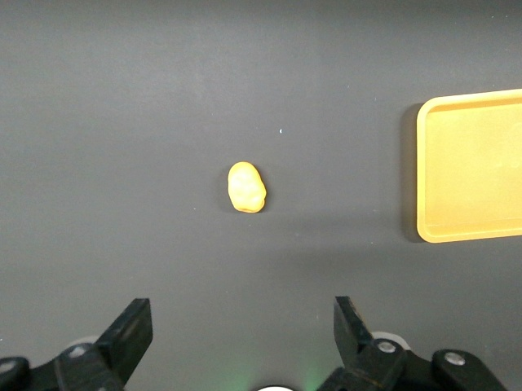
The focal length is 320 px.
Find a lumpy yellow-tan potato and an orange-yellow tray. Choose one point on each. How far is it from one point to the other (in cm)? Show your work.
Lumpy yellow-tan potato: at (247, 191), depth ≈ 55.9 cm
Orange-yellow tray: at (468, 133), depth ≈ 57.3 cm
Difference across the image ≈ 41.7 cm
Depth difference = 57.3 − 55.9 = 1.4 cm
Straight-line distance = √(difference across the image² + depth difference²) = √(41.7² + 1.4²) = 41.7 cm
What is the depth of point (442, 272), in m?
0.635
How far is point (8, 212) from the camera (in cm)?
61.9
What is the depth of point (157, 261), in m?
0.638
